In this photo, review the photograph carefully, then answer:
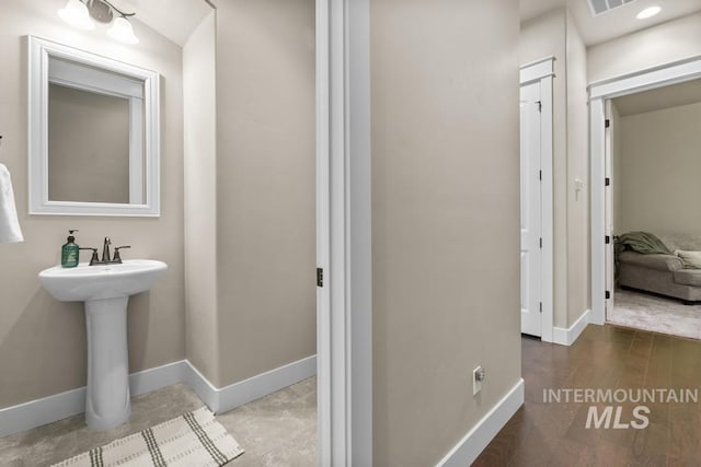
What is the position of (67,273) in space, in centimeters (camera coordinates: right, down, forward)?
(-131, 19, 154)

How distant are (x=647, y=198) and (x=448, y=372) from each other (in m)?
6.16

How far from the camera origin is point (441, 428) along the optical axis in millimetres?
1255

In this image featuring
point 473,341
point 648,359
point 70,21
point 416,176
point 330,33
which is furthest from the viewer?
point 648,359

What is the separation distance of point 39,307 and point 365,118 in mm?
1977

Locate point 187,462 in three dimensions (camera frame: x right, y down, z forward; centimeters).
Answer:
(-71, 100, 146)

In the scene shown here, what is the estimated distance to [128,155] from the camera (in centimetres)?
205

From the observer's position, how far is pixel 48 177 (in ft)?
5.78

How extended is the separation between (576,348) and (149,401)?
10.0ft

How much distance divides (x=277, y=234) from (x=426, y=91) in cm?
127

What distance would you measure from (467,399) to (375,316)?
724 millimetres

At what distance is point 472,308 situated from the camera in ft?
4.70

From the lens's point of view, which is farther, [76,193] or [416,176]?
[76,193]

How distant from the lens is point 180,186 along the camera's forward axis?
2.19 meters

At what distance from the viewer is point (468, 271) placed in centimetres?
141

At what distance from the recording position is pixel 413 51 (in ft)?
3.71

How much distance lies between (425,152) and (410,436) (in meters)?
0.98

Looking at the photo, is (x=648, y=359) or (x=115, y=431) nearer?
(x=115, y=431)

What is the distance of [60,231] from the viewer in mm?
1792

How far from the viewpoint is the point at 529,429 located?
64.6 inches

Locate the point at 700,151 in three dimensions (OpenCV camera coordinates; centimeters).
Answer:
(515, -121, 489)

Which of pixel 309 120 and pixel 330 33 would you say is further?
pixel 309 120

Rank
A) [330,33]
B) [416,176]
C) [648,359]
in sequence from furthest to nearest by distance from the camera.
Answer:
[648,359], [416,176], [330,33]
